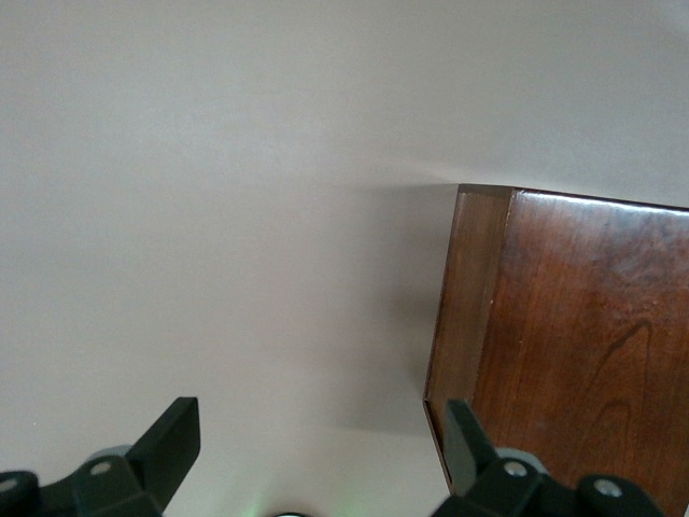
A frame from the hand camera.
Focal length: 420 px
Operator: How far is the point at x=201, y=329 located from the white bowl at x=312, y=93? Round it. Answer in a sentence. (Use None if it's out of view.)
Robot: None
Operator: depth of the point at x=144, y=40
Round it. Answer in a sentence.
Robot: The depth is 57 centimeters.
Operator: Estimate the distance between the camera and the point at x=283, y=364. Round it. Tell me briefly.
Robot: Roughly 66 centimeters from the viewpoint.
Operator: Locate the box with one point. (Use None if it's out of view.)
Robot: x=571, y=334
